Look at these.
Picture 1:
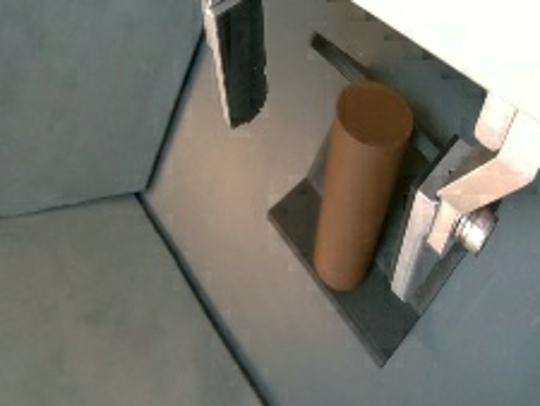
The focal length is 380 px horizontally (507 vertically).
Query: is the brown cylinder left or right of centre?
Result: Right.
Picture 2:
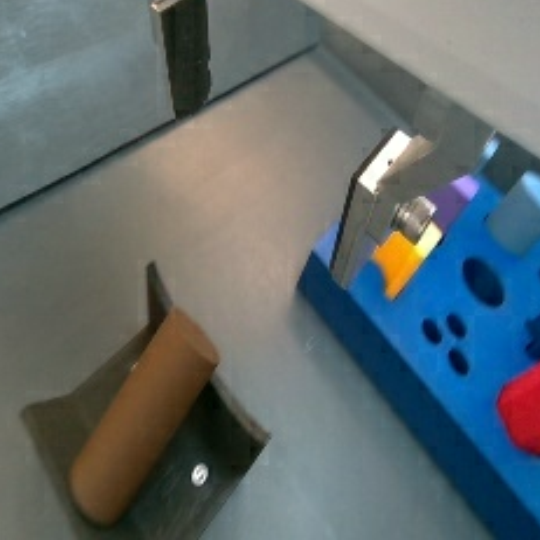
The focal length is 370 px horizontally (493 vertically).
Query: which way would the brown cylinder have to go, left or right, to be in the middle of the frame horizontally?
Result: Right.
